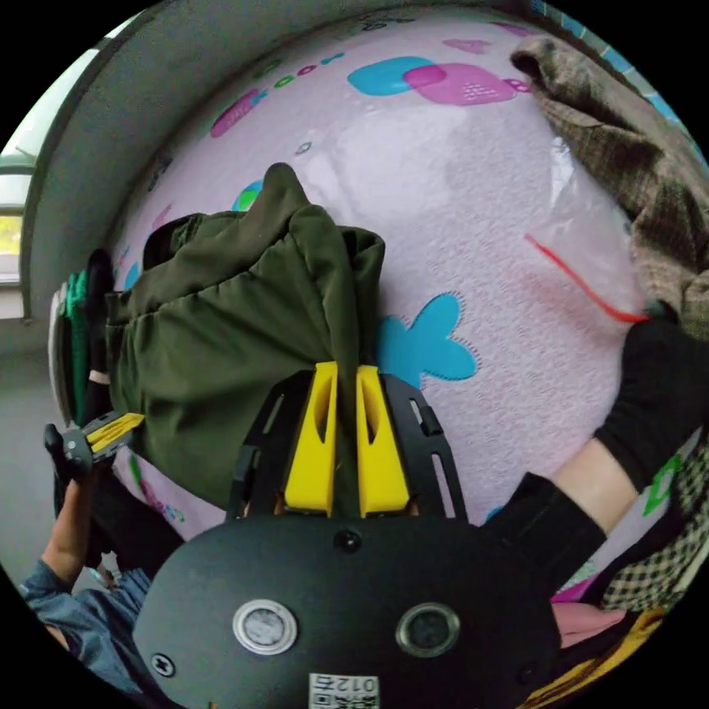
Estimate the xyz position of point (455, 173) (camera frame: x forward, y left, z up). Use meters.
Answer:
(0.142, -0.081, 0.145)

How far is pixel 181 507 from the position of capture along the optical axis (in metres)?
0.30

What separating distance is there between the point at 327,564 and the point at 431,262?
0.17m

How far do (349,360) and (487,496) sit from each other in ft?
0.52

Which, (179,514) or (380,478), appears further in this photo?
(179,514)

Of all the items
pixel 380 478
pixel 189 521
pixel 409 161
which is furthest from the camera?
pixel 189 521

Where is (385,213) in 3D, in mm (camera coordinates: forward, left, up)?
(162, -25, 111)

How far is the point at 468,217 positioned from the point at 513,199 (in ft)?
0.14

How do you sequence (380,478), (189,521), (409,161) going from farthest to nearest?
(189,521)
(409,161)
(380,478)

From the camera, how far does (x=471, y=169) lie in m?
0.14

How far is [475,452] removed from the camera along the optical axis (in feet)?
0.49

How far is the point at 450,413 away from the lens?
15.4 centimetres

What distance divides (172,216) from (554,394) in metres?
0.54

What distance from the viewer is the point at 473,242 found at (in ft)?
0.47

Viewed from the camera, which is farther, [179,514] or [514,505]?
[179,514]

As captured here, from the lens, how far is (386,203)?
161 mm

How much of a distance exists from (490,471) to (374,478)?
0.14 m

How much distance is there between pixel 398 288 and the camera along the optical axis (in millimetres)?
163

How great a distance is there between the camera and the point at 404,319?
0.532 feet

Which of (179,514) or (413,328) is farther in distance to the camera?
(179,514)

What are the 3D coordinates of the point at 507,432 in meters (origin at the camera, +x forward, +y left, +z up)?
(0.140, -0.112, -0.055)

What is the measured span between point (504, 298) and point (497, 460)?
118mm

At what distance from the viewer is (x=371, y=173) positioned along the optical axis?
163 mm
